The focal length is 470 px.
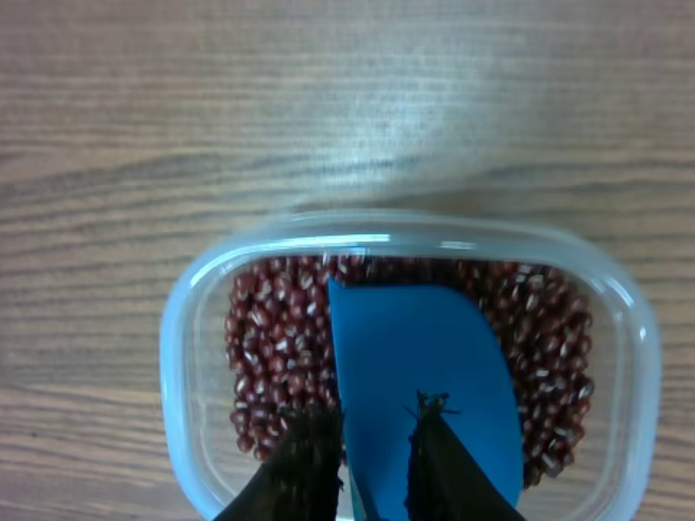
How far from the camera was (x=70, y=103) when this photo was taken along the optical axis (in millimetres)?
225

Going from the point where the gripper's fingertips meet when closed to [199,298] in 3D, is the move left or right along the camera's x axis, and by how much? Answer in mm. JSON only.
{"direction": "left", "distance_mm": 55}

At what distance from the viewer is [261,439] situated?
7.39 inches

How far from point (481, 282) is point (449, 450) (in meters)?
0.101

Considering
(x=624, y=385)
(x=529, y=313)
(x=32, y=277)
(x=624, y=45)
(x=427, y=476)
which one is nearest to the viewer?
(x=427, y=476)

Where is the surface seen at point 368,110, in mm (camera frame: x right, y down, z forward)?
(10, -65, 205)

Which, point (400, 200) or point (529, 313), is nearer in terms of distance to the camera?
point (529, 313)

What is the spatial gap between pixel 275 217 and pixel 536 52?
0.134 meters

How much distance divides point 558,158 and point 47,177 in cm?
23.7

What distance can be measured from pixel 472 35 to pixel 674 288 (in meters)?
0.141

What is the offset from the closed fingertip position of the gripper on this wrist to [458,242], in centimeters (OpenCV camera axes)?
(2.7, -4.0, 4.7)

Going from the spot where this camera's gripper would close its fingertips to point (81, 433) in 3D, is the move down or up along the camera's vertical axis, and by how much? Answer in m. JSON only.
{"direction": "down", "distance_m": 0.057}

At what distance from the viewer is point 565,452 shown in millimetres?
169

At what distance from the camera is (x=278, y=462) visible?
68mm

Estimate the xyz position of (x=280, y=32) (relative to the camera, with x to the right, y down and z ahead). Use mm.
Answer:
(-29, -99, 205)

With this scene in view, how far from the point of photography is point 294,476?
0.212 ft

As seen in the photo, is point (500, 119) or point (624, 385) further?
point (500, 119)

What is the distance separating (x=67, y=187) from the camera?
233 millimetres

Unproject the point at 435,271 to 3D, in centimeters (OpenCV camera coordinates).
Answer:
(3.1, 0.4, 16.5)

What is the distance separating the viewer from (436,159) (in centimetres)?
20.4

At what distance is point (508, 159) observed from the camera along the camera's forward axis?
0.653 ft

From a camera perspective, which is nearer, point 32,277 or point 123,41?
point 123,41

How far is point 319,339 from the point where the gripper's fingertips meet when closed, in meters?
0.083

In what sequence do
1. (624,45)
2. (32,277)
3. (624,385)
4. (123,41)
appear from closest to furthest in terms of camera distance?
(624,385), (624,45), (123,41), (32,277)

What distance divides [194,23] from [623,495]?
0.246 metres

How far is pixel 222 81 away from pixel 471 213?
0.125 metres

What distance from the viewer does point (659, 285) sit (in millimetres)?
198
